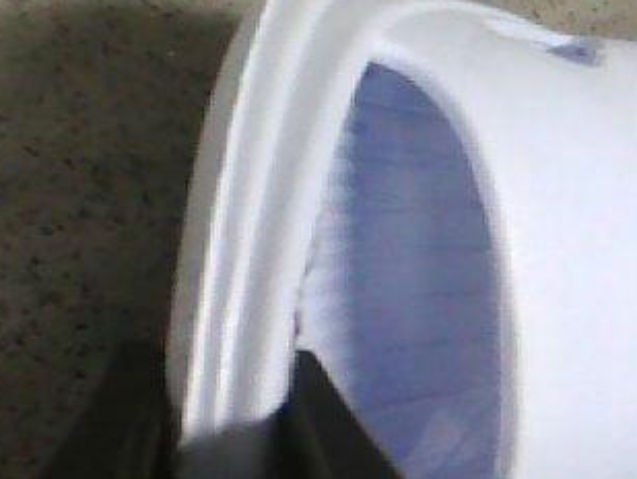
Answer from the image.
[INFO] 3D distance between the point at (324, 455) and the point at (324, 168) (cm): 3
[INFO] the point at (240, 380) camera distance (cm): 10
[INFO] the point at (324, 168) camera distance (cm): 11
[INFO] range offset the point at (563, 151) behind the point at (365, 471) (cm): 5
